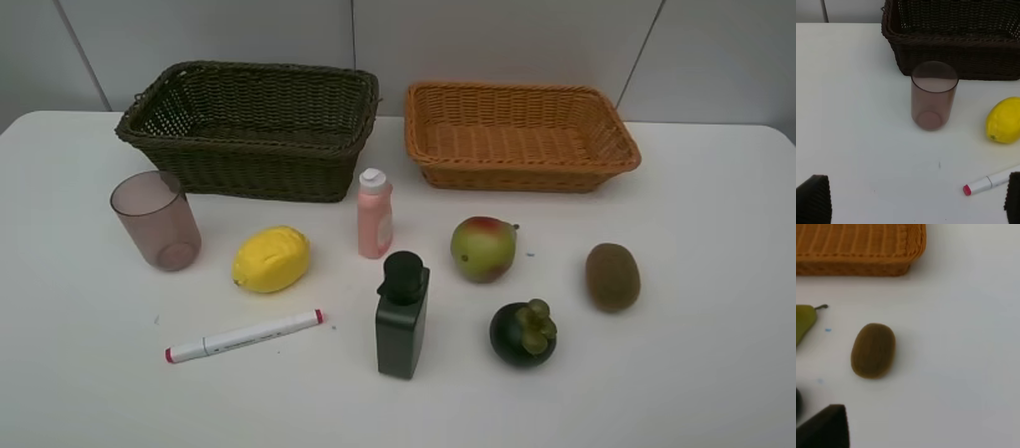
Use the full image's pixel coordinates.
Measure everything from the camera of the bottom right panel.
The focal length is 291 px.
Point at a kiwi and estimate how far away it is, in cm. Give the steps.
Pixel: (872, 350)
Endpoints: (866, 378), (881, 324)
Size in pixels = √((881 − 866)² + (378 − 324)²) = 56 px
Real size ≈ 7.9 cm
Distance = focal length × real size ÷ size in pixels = 291 × 7.9 ÷ 56 = 41.1 cm
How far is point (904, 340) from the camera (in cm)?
44.6
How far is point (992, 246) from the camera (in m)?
0.579
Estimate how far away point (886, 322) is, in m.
0.463
